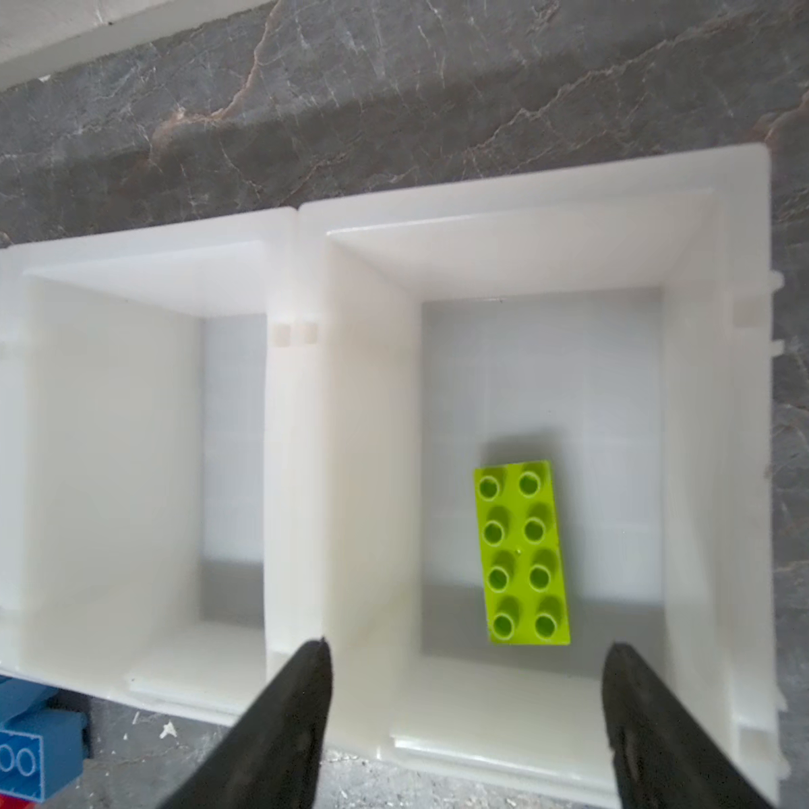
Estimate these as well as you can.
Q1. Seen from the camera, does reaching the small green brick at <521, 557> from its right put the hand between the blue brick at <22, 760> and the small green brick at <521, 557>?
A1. no

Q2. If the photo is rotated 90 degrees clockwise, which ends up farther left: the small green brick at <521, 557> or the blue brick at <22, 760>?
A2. the blue brick

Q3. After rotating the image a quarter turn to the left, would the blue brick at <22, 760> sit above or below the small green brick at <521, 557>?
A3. below

